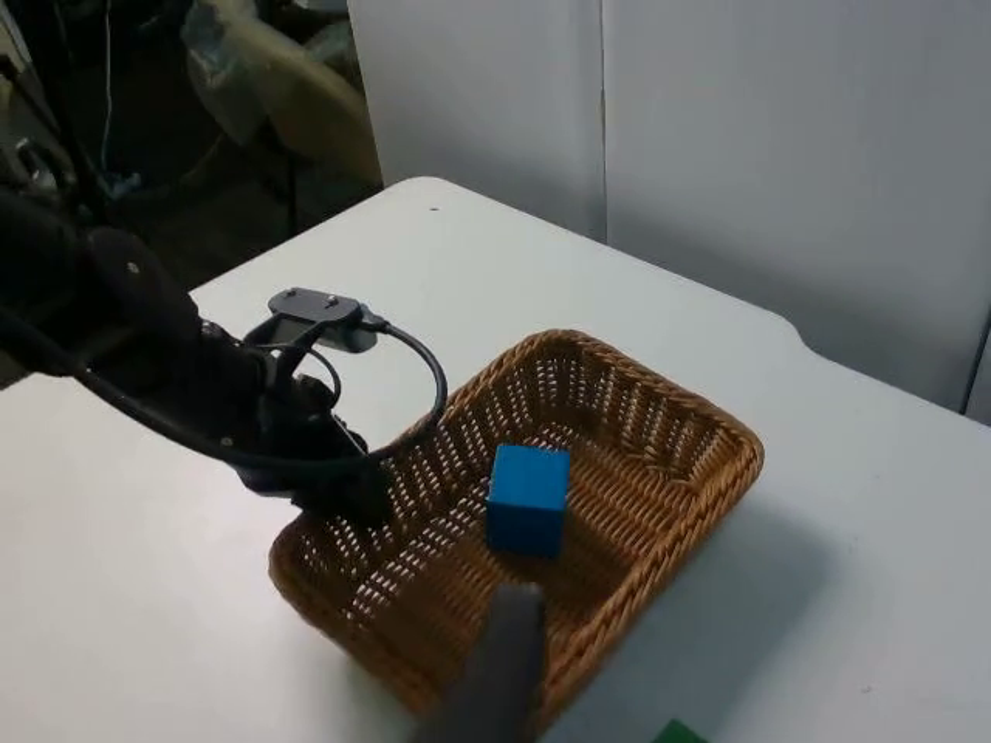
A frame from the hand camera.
[INFO] 3D distance between the blue cube at (530, 497) and the basket at (682, 449) (cm): 13.2
[INFO] the blue cube length (cm): 7.4
[INFO] width of the blue cube (cm): 5.2
[INFO] the basket depth value (cm): 68.0
